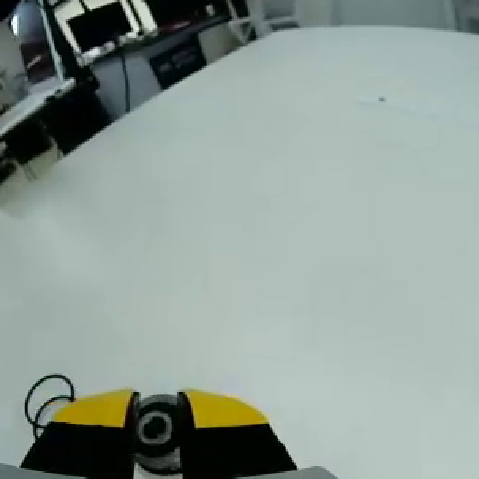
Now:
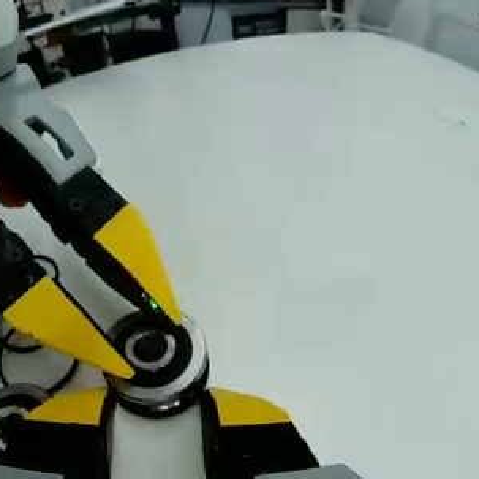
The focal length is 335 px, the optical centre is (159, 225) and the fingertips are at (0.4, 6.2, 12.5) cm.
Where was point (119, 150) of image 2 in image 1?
[90, 241]
